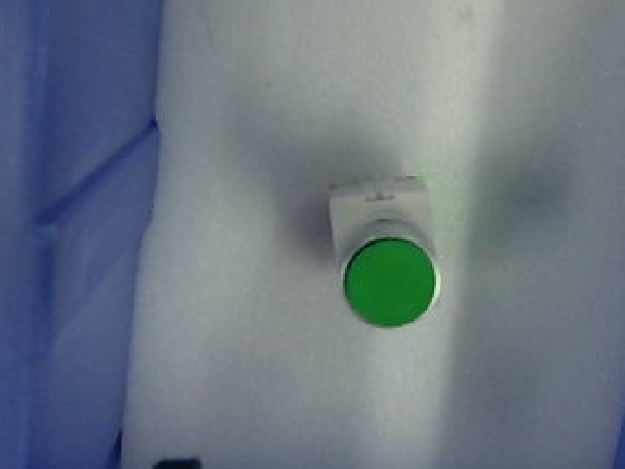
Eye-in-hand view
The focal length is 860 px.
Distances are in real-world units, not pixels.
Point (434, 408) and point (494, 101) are 11.8 cm apart.
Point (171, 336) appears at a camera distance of 31.2 cm.
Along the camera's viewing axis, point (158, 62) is 28.2 cm out.
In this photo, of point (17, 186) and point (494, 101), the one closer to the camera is point (17, 186).
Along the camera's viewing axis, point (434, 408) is 32.5 cm out.
